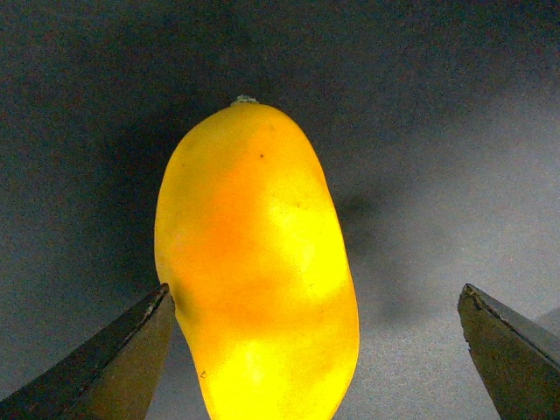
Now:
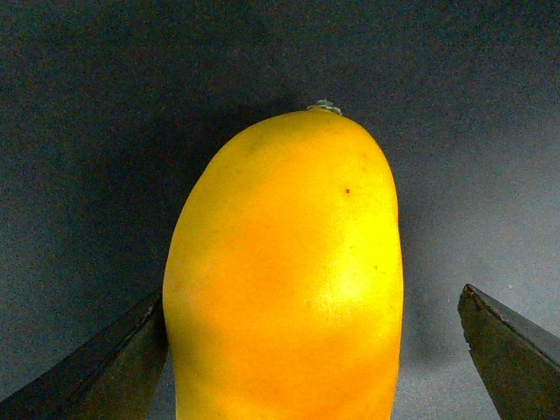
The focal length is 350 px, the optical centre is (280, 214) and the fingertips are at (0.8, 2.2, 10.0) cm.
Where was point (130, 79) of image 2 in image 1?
[140, 83]
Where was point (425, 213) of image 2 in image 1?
[390, 192]
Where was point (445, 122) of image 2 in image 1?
[404, 111]
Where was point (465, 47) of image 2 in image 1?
[419, 45]
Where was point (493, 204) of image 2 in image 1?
[447, 180]
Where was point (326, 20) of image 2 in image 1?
[300, 28]
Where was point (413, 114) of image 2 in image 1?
[376, 105]
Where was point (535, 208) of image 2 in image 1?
[485, 183]
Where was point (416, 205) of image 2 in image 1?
[381, 184]
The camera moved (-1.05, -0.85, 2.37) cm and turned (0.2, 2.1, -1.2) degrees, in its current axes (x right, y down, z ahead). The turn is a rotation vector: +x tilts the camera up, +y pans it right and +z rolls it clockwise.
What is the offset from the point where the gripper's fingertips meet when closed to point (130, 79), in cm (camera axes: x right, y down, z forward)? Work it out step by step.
In image 1: (140, 83)
Lens distortion: small
Without the rotation = (140, 83) rotated by (-0.2, -2.1, 1.2) degrees = (128, 79)
Shift in x = 128 − 130 = -2 px, too small to triangulate
Depth by eye ≈ 11.5 cm
Right of the camera = (x − centre x) × depth / focal length = (130 − 280) × 11.5 / 350 = -4.9 cm
Down from the camera = (y − centre y) × depth / focal length = (79 − 214) × 11.5 / 350 = -4.4 cm
From the fingertips = (right, down, depth) − fingertips = (-4.9, -4.4, 11.5) − (0.8, 2.2, 10.0) = (-5.7, -6.6, 1.5) cm
Between the fingers? no
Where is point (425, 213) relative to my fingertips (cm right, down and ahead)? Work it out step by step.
In image 1: (390, 192)
Lens distortion: small
Without the rotation = (390, 192) rotated by (-0.2, -2.1, 1.2) degrees = (376, 196)
Shift in x = 376 − 425 = -49 px
Pixels from centre = 376 − 280 = 96 px
Depth = (focal length × move right − pixels from centre × move ahead) / shift = (350 × (-1.05) − 96 × 2.37) / (-49) = (-367.5 − 227.52) / (-49) = -595.02 / (-49) = 12.1 cm
Right of the camera = (x − centre x) × depth / focal length = (425 − 280) × 12.1 / 350 = 5.0 cm
Down from the camera = (y − centre y) × depth / focal length = (213 − 214) × 12.1 / 350 = 0.0 cm
From the fingertips = (right, down, depth) − fingertips = (5.0, 0.0, 12.1) − (0.8, 2.2, 10.0) = (4.2, -2.2, 2.1) cm
Between the fingers? no
